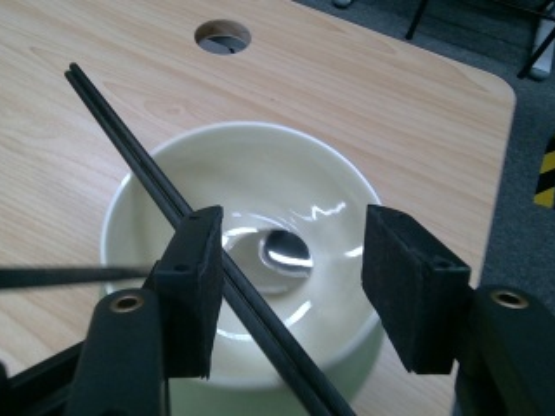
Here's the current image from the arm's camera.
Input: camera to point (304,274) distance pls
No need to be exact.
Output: 20 centimetres.
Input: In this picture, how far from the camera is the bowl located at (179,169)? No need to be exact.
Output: 18 centimetres.
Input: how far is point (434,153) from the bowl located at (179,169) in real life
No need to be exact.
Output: 20 centimetres.
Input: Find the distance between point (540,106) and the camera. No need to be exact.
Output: 135 centimetres.
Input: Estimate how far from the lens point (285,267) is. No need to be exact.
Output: 19 centimetres.
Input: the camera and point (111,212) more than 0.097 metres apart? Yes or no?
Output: Yes.
